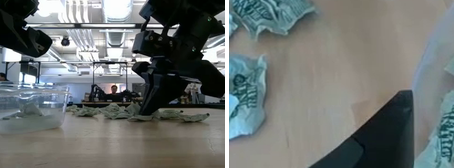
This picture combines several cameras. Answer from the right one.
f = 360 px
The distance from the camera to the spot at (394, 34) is 0.25 m.
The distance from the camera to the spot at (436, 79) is 0.23 m.
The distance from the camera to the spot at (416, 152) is 0.21 m.
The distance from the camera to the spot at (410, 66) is 0.24 m.
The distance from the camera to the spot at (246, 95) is 0.23 m.
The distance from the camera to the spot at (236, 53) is 0.25 m.
